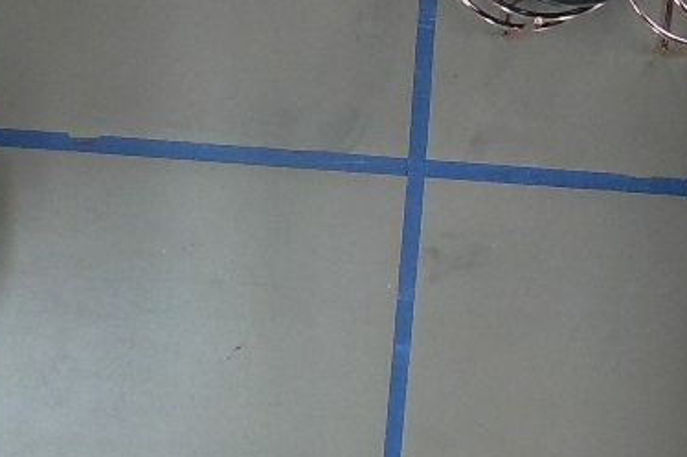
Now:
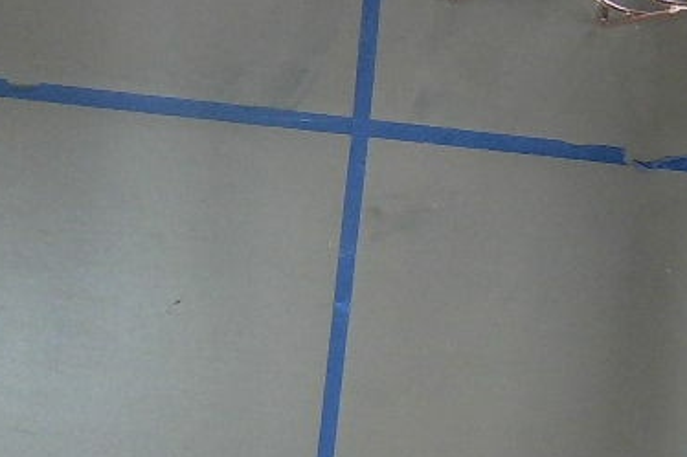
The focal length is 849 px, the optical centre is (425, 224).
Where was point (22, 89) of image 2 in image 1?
[82, 141]
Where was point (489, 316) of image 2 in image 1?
[553, 356]
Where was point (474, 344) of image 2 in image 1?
[538, 384]
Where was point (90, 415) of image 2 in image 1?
out of view
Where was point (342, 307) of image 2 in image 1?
[402, 349]
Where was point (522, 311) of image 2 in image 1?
[587, 349]
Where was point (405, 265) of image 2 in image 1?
[465, 305]
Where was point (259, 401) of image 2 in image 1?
[322, 445]
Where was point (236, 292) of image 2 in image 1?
[295, 337]
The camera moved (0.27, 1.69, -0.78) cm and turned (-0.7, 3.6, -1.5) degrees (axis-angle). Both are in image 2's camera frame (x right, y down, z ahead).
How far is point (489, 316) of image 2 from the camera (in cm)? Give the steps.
Match in image 1: (553, 356)
Lens distortion: small
Without the rotation = (553, 356) rotated by (0.7, -3.6, 1.5) degrees = (495, 347)
Disparity in y = 347 - 316 = 31 px
Pixels from centre = 347 - 224 = 123 px
Depth = (focal length × move down - pixels from centre × move ahead) / disparity = (849 × 1.69 - 123 × (-0.78)) / 31 = (1434.81 - (-95.94)) / 31 = 1530.75 / 31 = 49.4 cm
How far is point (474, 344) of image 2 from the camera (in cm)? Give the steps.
Match in image 1: (538, 384)
Lens distortion: small
Without the rotation = (538, 384) rotated by (0.7, -3.6, 1.5) degrees = (480, 375)
Disparity in y = 375 - 344 = 31 px
Pixels from centre = 375 - 224 = 151 px
Depth = (focal length × move down - pixels from centre × move ahead) / disparity = (849 × 1.69 - 151 × (-0.78)) / 31 = (1434.81 - (-117.78)) / 31 = 1552.59 / 31 = 50.1 cm
